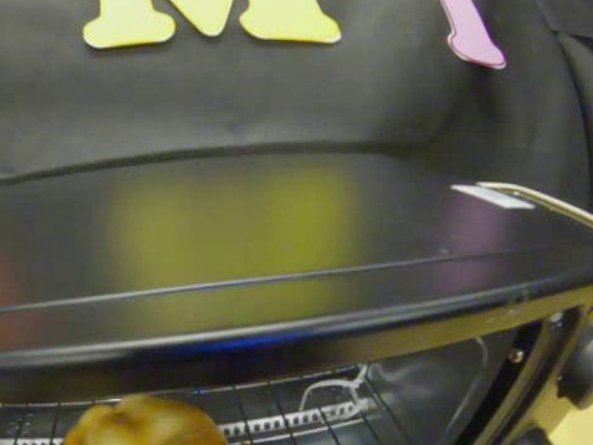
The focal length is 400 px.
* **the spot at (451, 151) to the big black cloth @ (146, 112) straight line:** 49 cm.
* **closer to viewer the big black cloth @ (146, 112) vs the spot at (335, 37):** The big black cloth @ (146, 112).
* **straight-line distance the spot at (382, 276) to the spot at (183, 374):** 6 cm.
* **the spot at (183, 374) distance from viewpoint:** 7 cm.
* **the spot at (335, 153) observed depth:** 54 cm.
